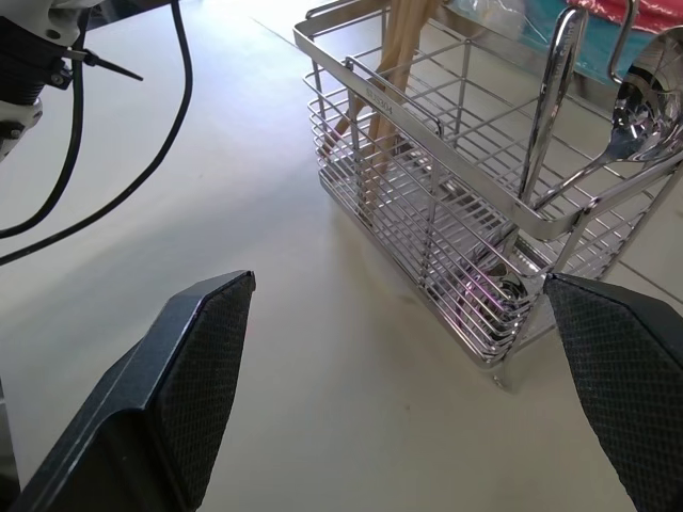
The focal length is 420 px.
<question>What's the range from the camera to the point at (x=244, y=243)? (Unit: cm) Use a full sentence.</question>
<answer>Relative to the camera, the point at (x=244, y=243) sits at a depth of 33.9cm.</answer>
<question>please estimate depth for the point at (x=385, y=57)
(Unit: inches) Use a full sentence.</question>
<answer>The point at (x=385, y=57) lies at roughly 11.0in from the camera.</answer>
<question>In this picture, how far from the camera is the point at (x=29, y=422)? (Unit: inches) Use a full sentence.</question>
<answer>In camera coordinates, the point at (x=29, y=422) has a depth of 10.3in.</answer>
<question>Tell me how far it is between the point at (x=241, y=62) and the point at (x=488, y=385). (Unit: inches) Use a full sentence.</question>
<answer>The distance from the point at (x=241, y=62) to the point at (x=488, y=385) is 18.5in.</answer>
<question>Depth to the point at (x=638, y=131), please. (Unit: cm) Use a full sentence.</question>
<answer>The depth of the point at (x=638, y=131) is 16.9cm.</answer>
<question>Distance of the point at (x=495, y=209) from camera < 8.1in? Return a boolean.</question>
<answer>true</answer>
